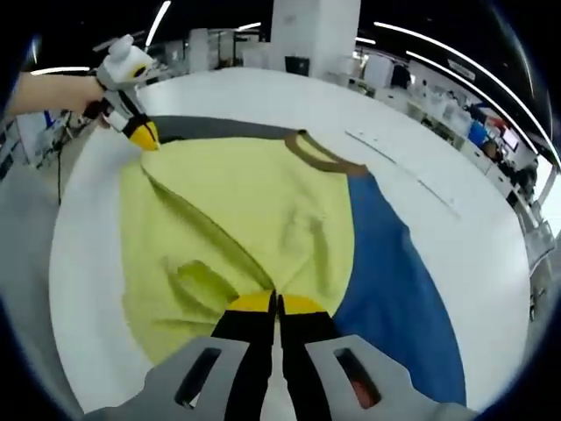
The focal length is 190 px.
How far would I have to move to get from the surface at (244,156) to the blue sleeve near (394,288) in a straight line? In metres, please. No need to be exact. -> Around 0.23 meters
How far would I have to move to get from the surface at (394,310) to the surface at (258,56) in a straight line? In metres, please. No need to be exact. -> Around 3.75 meters
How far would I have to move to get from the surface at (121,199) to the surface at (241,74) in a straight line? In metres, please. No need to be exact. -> Around 1.14 meters
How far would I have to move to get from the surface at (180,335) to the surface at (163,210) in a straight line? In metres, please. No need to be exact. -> Around 0.12 meters
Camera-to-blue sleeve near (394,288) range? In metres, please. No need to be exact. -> Around 0.13 meters
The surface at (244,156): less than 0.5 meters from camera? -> Yep
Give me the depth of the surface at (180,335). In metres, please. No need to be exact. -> Around 0.09 meters
